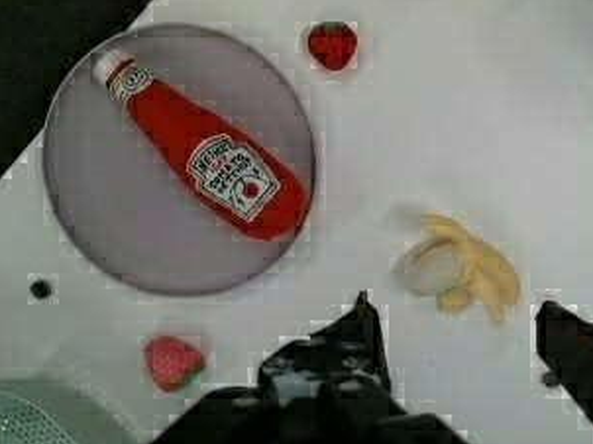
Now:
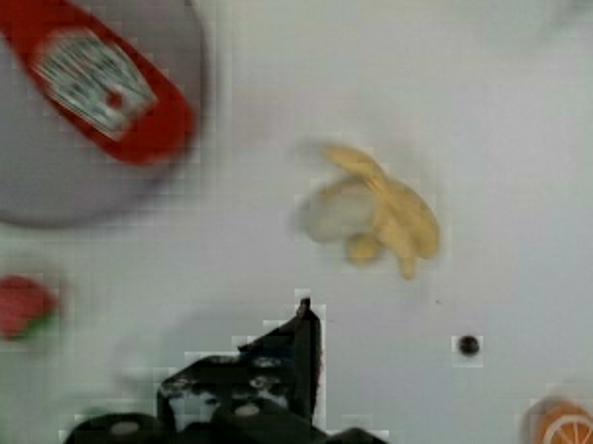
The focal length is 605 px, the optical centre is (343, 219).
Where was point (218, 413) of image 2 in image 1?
on the gripper
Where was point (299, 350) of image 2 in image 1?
on the gripper
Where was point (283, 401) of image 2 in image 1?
on the gripper
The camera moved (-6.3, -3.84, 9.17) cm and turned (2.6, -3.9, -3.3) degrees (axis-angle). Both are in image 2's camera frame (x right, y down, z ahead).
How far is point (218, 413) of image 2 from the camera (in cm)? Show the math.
In image 1: it moves with the camera, so can't triangulate
Depth ≈ 10.3 cm
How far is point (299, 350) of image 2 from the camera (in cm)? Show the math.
In image 1: it moves with the camera, so can't triangulate
Depth ≈ 12.9 cm
